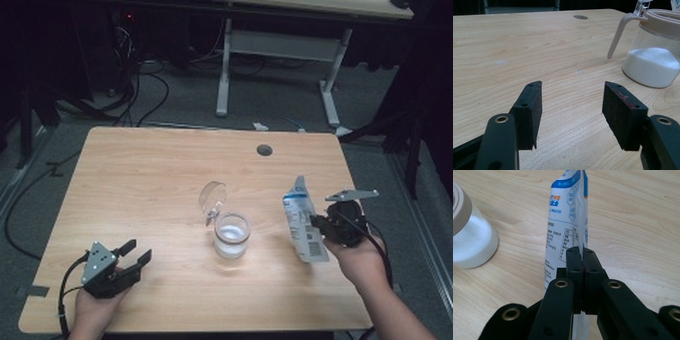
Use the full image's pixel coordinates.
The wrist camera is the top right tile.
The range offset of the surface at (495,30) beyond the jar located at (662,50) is 131 mm.
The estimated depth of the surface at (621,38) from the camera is 396 mm.
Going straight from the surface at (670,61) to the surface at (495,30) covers 337 mm.
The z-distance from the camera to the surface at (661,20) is 190 mm.
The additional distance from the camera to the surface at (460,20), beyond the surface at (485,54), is 109 mm.
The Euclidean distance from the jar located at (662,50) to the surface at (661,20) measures 38 mm.
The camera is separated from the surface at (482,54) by 251 mm.
